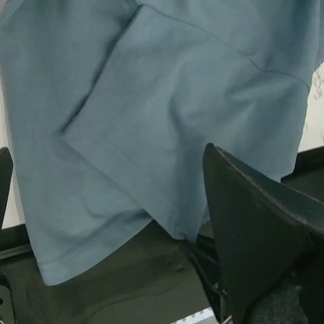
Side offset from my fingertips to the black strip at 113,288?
Right by 0.6 cm
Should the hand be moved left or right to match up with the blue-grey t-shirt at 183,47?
Right
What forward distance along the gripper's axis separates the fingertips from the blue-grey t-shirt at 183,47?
Around 17.5 cm
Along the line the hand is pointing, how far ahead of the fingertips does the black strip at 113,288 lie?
Around 2.1 cm
